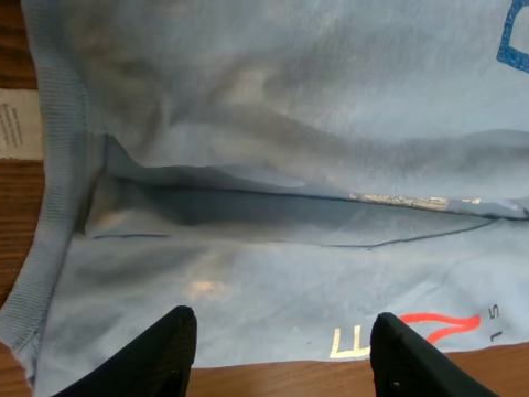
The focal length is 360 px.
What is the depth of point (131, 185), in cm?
14.6
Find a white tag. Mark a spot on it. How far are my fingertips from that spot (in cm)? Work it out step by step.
Where the fingertips would meet: at (284, 326), depth ≈ 9.5 cm
White tag: at (2, 109), depth ≈ 12.7 cm
Forward = object depth - fingertip depth = 12.7 - 9.5 = 3.2 cm
Right of the fingertips ≈ -10.1 cm
Down from the fingertips ≈ -6.6 cm
Total distance = sqrt(forward^2 + right^2 + down^2) = sqrt(3.2^2 + (-10.1)^2 + (-6.6)^2) = 12.5 cm
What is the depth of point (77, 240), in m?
0.158
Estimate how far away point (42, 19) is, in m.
0.116
